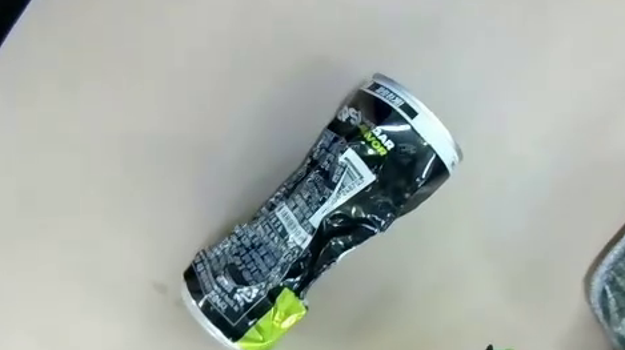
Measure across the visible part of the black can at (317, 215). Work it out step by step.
Real size ≈ 13.0 cm
Edge pixels: (204, 329), (427, 107)
Size in pixels = √((427 - 204)² + (329 - 107)²) = 315 px
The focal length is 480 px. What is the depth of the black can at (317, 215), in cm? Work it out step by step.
Depth = focal length · real size / size in pixels = 480 · 13.0 / 315 = 19.8 cm
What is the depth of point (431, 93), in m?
0.229
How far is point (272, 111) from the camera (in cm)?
23.0
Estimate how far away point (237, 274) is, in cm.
20.0
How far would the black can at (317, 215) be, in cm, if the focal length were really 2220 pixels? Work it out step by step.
Depth = focal length · real size / size in pixels = 2220 · 13.0 / 315 = 91.6 cm
